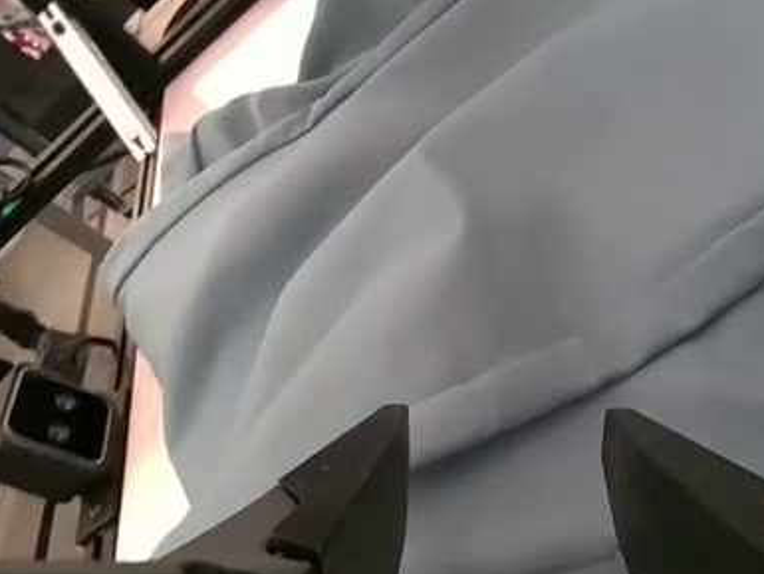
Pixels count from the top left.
In the end effector's own frame, reaching the cloth near (667,189) takes a move of 2 inches to the right, 1 inch up and 3 inches forward.
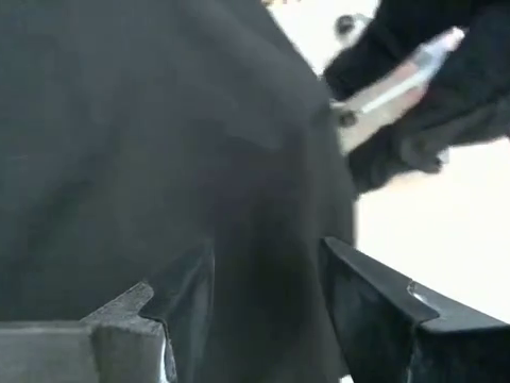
In the end effector's own frame, reaching the black garment near (115,126) takes a move of 2 inches to the left, 1 inch up and 2 inches forward.
